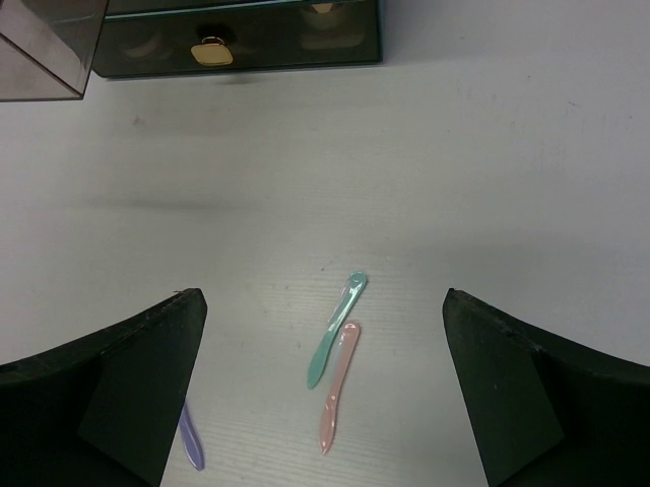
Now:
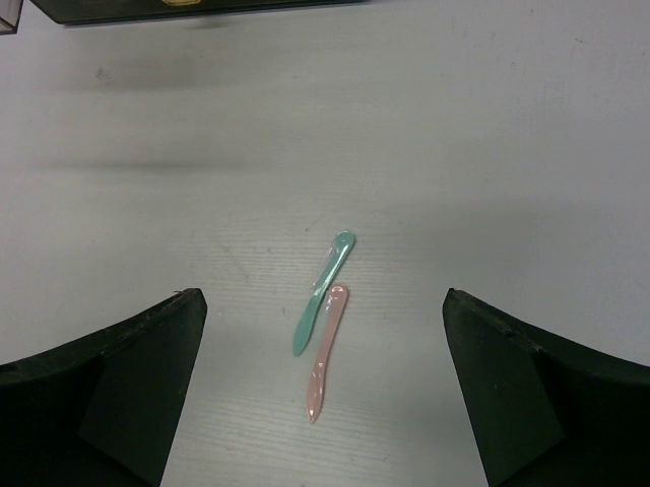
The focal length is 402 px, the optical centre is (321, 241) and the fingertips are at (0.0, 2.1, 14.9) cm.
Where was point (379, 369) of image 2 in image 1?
[388, 403]
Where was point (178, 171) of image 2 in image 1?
[204, 213]
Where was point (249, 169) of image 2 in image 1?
[270, 212]
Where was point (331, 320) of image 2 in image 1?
[344, 355]
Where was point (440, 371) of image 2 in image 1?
[446, 403]
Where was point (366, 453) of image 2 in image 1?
[374, 484]
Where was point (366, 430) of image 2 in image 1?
[375, 462]
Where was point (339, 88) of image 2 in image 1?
[354, 140]
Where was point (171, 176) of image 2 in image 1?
[197, 216]
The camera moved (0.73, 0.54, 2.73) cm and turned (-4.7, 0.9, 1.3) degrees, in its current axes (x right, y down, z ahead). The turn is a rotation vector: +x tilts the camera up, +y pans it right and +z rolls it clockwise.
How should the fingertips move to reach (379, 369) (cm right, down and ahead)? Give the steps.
In image 1: (388, 403)
Lens distortion: small
Without the rotation = (388, 403) rotated by (4.7, -0.9, -1.3) degrees = (383, 364)
Shift in y = 364 − 369 = -5 px, too small to triangulate
Estimated depth ≈ 29.9 cm
Right of the camera = (x − centre x) × depth ÷ focal length = (379 − 321) × 29.9 ÷ 402 = 4.3 cm
Down from the camera = (y − centre y) × depth ÷ focal length = (369 − 241) × 29.9 ÷ 402 = 9.5 cm
Offset = (right, down, depth) − fingertips = (4.3, 9.5, 29.9) − (0.0, 2.1, 14.9) = (4.3, 7.4, 15.0) cm
Between the fingers? no
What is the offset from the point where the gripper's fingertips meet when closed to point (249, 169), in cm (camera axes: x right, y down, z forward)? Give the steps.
In image 1: (270, 212)
Lens distortion: small
Without the rotation = (270, 212) rotated by (4.7, -0.9, -1.3) degrees = (262, 180)
Shift in x = 262 − 249 = 13 px
Pixels from centre = 262 − 321 = -59 px
Depth = (focal length × move right − pixels from centre × move ahead) ÷ shift = (402 × 0.73 − (-59) × 2.73) ÷ 13 = (293.46 − (-161.07)) ÷ 13 = 454.53 ÷ 13 = 35.0 cm
Right of the camera = (x − centre x) × depth ÷ focal length = (249 − 321) × 35.0 ÷ 402 = -6.3 cm
Down from the camera = (y − centre y) × depth ÷ focal length = (169 − 241) × 35.0 ÷ 402 = -6.3 cm
Offset = (right, down, depth) − fingertips = (-6.3, -6.3, 35.0) − (0.0, 2.1, 14.9) = (-6.3, -8.4, 20.1) cm
Between the fingers? no
